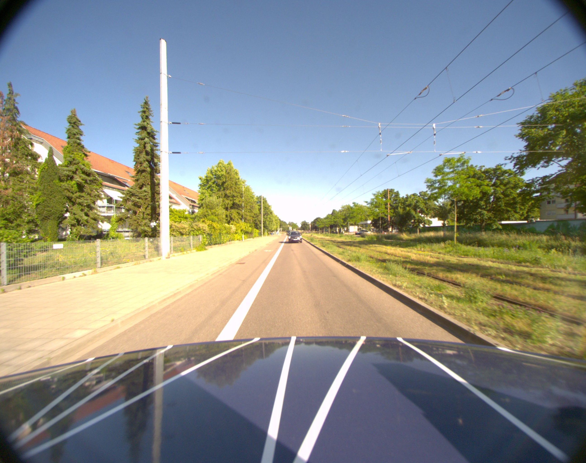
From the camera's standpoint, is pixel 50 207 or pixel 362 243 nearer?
pixel 50 207

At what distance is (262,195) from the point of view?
169 ft

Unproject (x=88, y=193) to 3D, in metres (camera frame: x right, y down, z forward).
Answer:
(-15.84, -3.08, 15.89)

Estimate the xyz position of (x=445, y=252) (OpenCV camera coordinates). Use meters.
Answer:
(9.50, 1.19, 12.92)

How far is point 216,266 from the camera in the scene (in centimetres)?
994

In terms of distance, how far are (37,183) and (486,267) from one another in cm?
2714

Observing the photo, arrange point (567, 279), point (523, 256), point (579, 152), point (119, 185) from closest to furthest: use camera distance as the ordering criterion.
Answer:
point (567, 279), point (523, 256), point (579, 152), point (119, 185)

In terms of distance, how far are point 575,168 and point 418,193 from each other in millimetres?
31676

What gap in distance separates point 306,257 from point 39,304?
10523 millimetres

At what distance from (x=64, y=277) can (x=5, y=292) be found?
71.6 inches

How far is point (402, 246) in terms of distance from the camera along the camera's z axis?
17.4 m

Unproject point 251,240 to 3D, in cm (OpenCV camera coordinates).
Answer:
(-664, 106, 3237)

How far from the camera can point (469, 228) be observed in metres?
29.8

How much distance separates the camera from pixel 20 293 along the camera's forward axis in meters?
5.34

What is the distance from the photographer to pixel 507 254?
9909mm

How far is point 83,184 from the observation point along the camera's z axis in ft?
51.0

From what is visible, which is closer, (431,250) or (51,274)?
(51,274)

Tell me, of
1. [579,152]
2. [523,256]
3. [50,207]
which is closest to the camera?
[523,256]

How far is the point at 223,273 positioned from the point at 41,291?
5.05 m

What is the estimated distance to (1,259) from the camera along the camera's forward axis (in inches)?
217

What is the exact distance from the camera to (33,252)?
604 cm

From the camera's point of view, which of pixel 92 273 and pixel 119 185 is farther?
pixel 119 185

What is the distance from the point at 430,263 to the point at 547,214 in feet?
253
